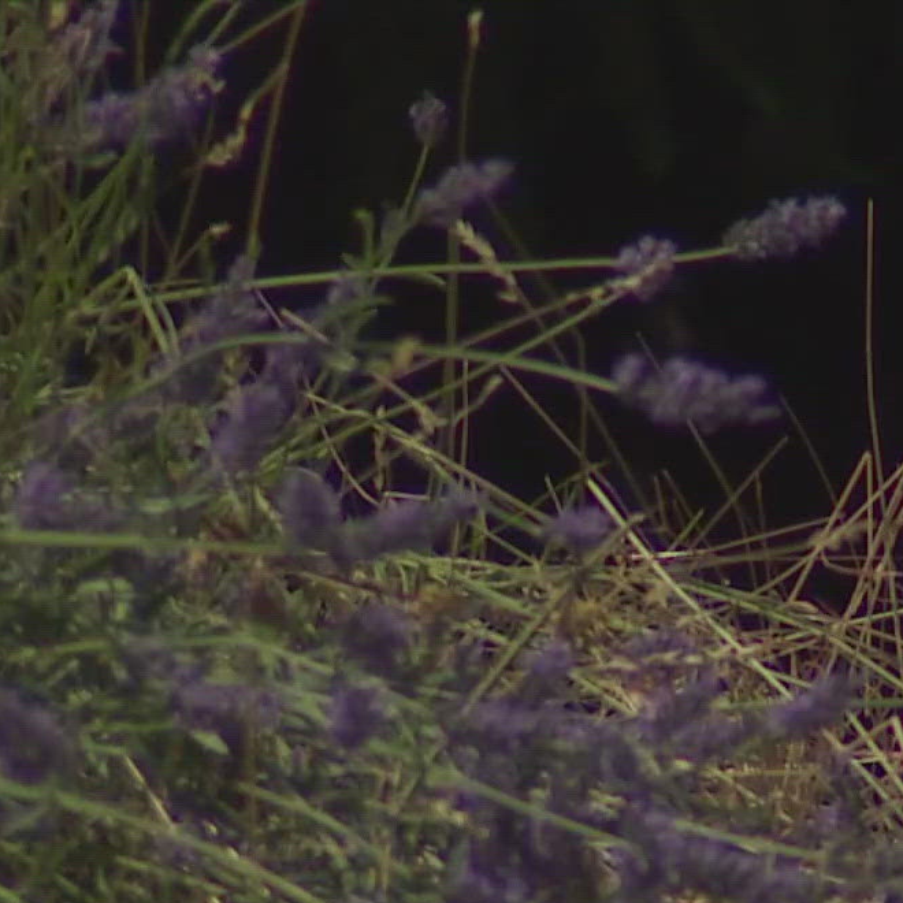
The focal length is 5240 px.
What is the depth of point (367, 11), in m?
3.073
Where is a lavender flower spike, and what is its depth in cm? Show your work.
Pixel: (692, 393)
Edges: (616, 379), (779, 411)
Span in pixels = sqrt((779 - 616)**2 + (411 - 379)**2) = 166 px
Physical span ~ 6.0 cm
Depth = focal length * physical span / span in pixels = 5240 * 6.0 / 166 = 189.4 cm
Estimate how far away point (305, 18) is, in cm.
312.5
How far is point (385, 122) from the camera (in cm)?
306.6
